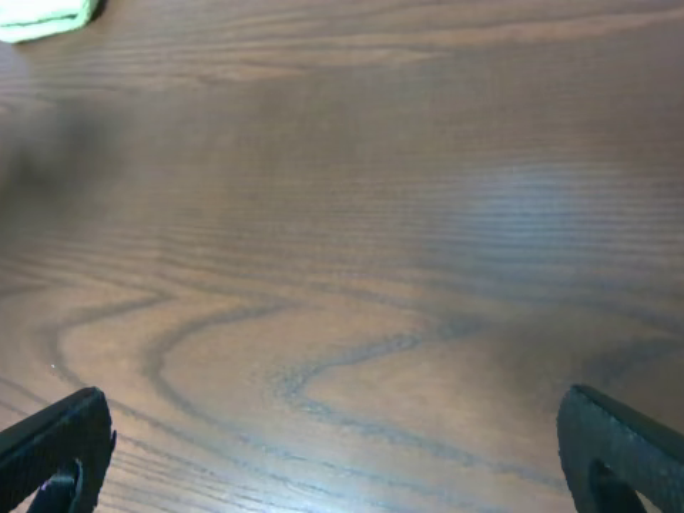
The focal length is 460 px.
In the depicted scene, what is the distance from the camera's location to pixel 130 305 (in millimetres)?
307

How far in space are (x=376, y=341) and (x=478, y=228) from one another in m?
0.08

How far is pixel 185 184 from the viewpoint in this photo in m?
0.33

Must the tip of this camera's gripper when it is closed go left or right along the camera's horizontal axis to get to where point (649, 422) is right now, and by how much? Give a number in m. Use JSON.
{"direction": "right", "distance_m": 0.054}

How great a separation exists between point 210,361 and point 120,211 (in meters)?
0.15

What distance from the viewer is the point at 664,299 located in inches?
8.26

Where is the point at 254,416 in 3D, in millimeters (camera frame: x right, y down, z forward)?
(-48, 87, 249)

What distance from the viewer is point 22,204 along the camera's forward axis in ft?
1.28

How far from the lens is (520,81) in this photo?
0.28 metres

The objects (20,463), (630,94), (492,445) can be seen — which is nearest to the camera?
(20,463)

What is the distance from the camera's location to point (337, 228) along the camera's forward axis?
278mm

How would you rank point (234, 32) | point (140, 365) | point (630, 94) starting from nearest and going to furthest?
point (630, 94) → point (140, 365) → point (234, 32)

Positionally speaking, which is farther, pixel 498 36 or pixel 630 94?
pixel 498 36

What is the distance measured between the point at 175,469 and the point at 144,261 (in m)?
0.14

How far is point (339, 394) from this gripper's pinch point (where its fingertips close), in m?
0.15

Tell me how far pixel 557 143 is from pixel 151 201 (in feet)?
0.90

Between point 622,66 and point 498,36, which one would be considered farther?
point 498,36

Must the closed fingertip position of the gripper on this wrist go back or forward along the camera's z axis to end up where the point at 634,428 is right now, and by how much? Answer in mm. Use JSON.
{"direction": "back", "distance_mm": 20}

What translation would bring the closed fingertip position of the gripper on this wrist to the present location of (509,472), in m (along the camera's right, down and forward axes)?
(0.076, 0.059, 0.108)

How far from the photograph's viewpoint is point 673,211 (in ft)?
0.73

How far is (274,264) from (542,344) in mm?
154

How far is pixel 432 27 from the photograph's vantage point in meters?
0.32

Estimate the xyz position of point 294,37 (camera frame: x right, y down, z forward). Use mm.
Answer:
(-38, -172, 359)

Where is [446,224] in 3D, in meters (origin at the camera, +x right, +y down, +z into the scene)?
(0.058, -0.018, 0.257)

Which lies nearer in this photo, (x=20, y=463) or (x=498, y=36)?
(x=20, y=463)

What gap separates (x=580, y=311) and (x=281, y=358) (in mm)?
153

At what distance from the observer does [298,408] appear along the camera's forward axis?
0.796ft
